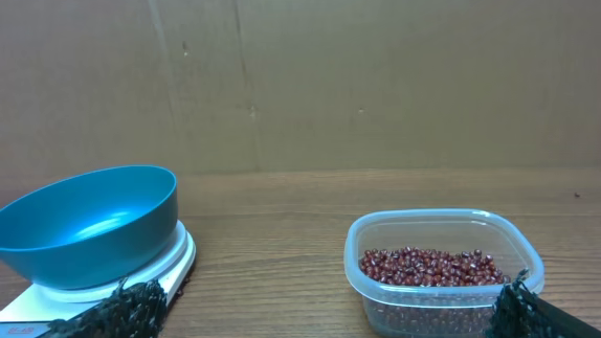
Robot, how far are your fingertips from the white scale at column 168, row 265?
I'd put it at 317 millimetres.

How far left/right must the TCP travel to sit in line with the teal bowl at column 94, row 221?
Roughly 288 millimetres to the left.

How far is the teal bowl at column 94, row 221 in front of your fingers, counting only the gripper's forward direction?
273 millimetres in the pointing direction.

lateral offset of the dark red beans at column 429, row 267 from the gripper fingers?
About 89 millimetres to the right.

